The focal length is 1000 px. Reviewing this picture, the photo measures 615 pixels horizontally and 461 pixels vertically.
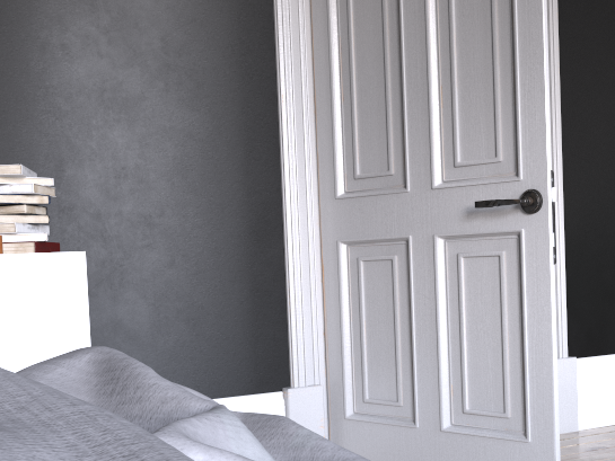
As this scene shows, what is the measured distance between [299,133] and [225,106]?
0.32m

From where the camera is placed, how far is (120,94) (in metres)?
3.62

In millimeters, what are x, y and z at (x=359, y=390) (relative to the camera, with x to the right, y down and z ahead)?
(200, 618, 3824)

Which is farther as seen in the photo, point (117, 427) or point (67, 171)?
point (67, 171)

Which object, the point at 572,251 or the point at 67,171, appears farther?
the point at 572,251

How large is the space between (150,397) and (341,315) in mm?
2813

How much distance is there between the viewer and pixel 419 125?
356 centimetres

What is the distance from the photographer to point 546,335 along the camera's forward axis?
3.16 m

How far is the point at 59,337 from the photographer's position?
2.83 metres

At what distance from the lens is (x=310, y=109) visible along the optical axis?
3.96 m

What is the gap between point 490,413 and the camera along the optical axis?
334 centimetres

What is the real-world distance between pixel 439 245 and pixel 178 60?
117 cm

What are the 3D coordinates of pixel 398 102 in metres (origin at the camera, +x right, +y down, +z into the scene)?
(0.33, -0.46, 3.66)

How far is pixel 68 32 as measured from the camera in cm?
355

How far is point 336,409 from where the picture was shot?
3.89 m

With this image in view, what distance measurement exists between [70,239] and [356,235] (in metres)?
1.05

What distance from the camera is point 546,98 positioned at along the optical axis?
3.16 metres

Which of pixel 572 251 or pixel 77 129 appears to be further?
pixel 572 251

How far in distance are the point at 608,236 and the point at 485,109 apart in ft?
5.15

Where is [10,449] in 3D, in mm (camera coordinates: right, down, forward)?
(-207, 153, 694)

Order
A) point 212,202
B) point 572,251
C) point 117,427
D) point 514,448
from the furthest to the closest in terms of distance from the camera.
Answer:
point 572,251
point 212,202
point 514,448
point 117,427

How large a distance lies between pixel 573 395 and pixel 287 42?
2019 millimetres

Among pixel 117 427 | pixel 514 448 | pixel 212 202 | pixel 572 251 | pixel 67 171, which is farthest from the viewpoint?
pixel 572 251
